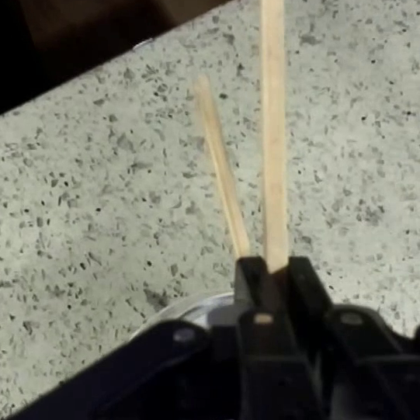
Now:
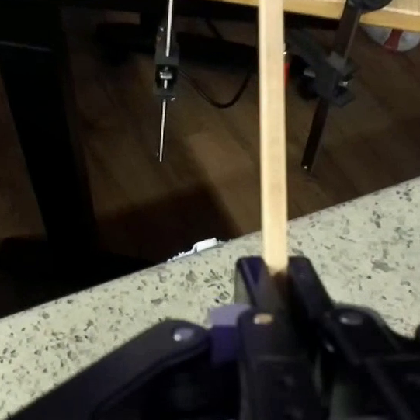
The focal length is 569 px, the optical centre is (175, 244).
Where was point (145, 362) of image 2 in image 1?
on the gripper
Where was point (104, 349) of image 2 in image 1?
[56, 153]
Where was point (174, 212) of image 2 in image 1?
[118, 30]
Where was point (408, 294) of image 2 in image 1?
[334, 64]
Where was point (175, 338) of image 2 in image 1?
on the gripper
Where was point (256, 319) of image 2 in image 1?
on the gripper
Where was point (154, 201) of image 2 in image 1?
[95, 21]
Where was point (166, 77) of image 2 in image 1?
out of view
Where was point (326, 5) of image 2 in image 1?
out of view
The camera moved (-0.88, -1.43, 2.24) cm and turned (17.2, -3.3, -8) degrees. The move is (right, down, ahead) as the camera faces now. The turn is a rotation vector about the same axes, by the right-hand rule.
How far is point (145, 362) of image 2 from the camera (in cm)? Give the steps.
In image 1: it moves with the camera, so can't triangulate
Depth by eye: about 11.0 cm
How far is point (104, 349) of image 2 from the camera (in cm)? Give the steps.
In image 1: (56, 153)
Lens distortion: small
With the camera's turn undone = (56, 153) rotated by (-17.2, 3.3, 8) degrees = (92, 311)
Parallax in y = 311 - 349 = -38 px
Pixels from centre = 311 - 244 = 67 px
Depth = (focal length * move down - pixels from centre * move ahead) / parallax = (569 * (-1.43) - 67 * 2.24) / (-38) = (-813.67 - 150.08) / (-38) = -963.75 / (-38) = 25.4 cm
